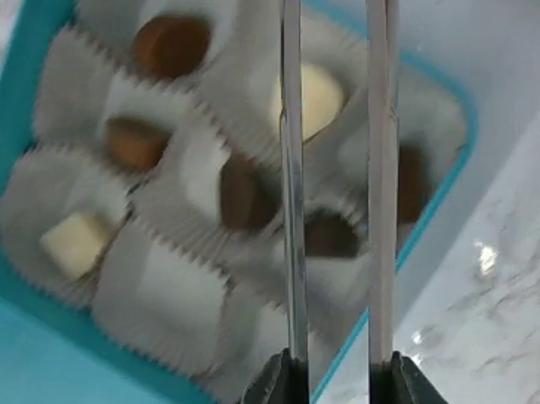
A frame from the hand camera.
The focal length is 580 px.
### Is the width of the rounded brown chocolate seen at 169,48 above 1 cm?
yes

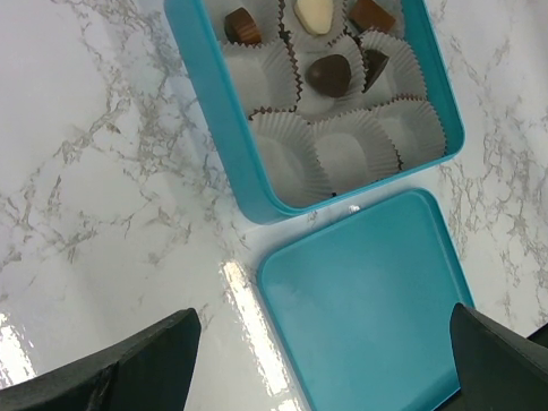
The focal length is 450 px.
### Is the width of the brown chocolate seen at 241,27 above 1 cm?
yes

